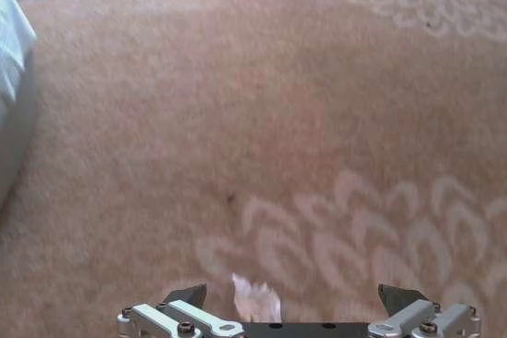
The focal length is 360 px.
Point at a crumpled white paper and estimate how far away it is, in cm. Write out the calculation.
Pixel: (254, 299)
Endpoints: (233, 297), (279, 297)
Size in the image = 279 − 233 = 46 px
Real size ≈ 3.5 cm
Distance = focal length × real size / size in the image = 360 × 3.5 / 46 = 27.4 cm
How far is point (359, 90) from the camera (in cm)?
44.7
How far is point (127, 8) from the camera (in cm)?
54.8
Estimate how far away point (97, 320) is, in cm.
25.4
